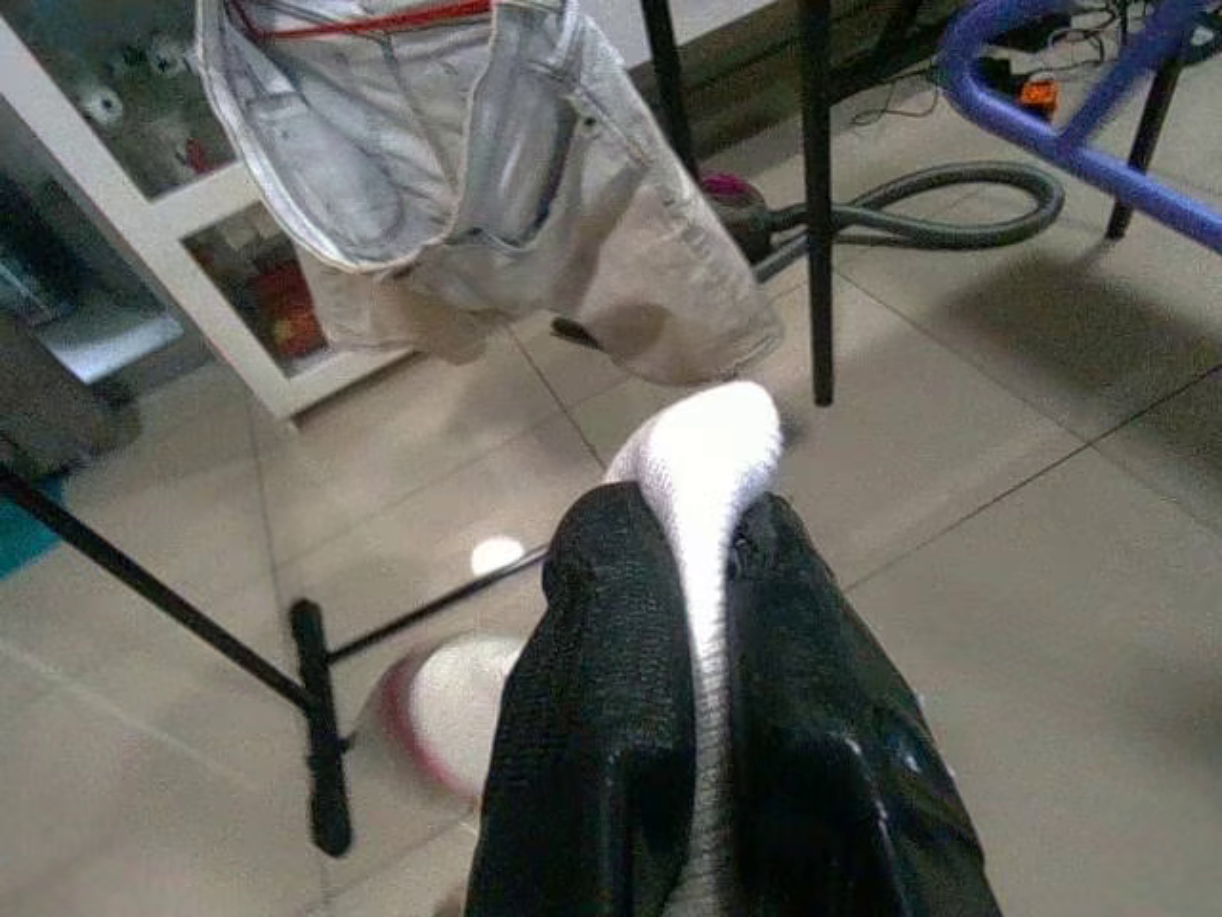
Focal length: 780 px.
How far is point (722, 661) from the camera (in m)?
0.07
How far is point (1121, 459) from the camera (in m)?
0.90
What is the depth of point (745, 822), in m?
0.06
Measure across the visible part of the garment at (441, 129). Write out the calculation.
Real size ≈ 42.1 cm
Edges: (200, 44), (722, 229)
Size in pixels = √((722 - 200)² + (229 - 44)²) = 554 px
